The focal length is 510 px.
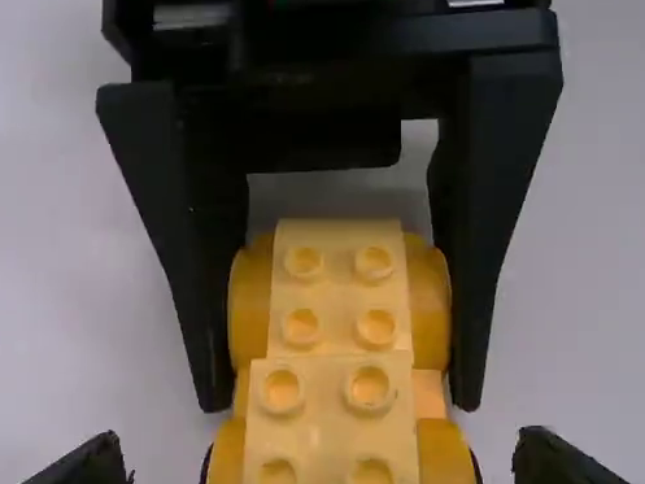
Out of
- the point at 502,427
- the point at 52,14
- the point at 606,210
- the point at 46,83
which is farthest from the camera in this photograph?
the point at 52,14

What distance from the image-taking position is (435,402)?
0.367 ft

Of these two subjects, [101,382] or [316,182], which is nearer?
[101,382]

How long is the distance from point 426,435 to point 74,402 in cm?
10.1

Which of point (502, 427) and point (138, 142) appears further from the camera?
point (502, 427)

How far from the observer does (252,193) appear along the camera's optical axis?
0.603 feet

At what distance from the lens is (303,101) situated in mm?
132

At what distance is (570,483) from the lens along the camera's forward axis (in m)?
0.072

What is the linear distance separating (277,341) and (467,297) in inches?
1.72

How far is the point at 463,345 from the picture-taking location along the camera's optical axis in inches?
4.55

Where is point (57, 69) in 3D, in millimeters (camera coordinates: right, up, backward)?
(-115, 75, -222)

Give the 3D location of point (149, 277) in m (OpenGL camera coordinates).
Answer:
(-0.056, -0.012, -0.165)

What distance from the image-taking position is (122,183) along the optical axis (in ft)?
0.611

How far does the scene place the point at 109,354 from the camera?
5.88 inches

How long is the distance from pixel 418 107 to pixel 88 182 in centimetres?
12.3

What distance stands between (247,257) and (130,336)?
0.176ft

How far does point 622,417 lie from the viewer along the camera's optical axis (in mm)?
142

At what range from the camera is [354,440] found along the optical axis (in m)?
0.095

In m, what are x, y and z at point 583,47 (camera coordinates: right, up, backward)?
(0.119, 0.088, -0.236)

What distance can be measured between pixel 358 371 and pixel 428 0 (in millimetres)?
78

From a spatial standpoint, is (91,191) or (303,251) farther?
(91,191)

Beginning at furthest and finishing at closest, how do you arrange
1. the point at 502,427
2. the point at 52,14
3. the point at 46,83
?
the point at 52,14
the point at 46,83
the point at 502,427

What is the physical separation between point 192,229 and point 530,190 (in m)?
0.130
